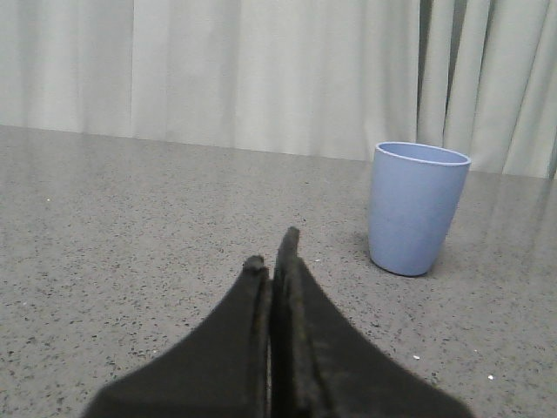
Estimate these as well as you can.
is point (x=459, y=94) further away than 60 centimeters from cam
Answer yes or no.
yes
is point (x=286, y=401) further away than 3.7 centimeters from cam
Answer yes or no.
yes
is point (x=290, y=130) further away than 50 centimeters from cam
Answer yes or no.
yes
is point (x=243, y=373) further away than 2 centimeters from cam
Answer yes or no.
yes
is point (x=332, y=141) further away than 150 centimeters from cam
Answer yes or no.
no
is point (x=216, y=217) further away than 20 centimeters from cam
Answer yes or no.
yes
